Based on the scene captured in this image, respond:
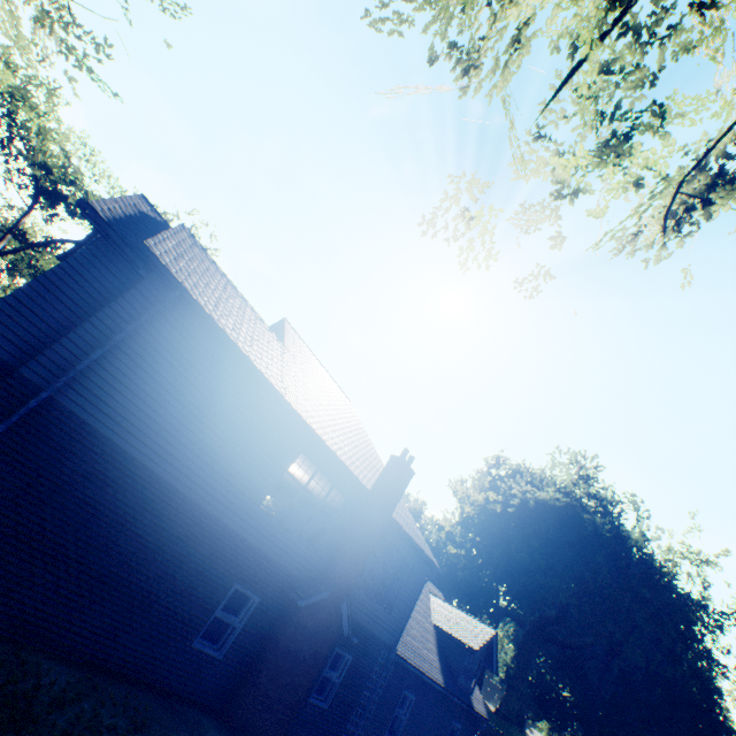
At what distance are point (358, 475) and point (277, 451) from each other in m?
3.31

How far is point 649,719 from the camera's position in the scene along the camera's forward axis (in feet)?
125

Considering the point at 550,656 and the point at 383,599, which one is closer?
the point at 383,599

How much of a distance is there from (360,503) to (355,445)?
251 cm

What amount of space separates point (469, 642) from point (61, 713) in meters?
18.0

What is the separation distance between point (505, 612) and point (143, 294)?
49179 millimetres

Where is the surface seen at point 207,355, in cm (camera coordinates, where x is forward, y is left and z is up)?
(934, 407, 31)

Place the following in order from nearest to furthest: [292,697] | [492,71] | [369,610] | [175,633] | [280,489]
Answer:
[492,71], [175,633], [292,697], [369,610], [280,489]

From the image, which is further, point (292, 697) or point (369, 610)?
point (369, 610)

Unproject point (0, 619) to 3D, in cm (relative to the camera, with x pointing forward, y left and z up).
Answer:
(682, 681, -466)

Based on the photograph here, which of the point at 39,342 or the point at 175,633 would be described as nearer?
the point at 39,342

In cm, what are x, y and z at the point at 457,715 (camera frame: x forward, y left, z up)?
(1755, -425, -1659)

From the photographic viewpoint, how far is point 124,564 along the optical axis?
26.8ft

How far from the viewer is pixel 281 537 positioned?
35.7 feet

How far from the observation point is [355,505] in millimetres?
12898

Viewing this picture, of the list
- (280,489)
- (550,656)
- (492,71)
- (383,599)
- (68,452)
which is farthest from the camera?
(550,656)

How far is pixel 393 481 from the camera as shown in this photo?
43.8 feet

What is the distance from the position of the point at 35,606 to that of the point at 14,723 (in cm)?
237

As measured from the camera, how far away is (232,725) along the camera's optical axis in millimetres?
9305

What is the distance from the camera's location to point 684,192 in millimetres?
3986

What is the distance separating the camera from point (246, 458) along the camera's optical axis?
10094mm

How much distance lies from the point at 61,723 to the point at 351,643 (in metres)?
9.17

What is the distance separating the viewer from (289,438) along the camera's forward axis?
36.1ft
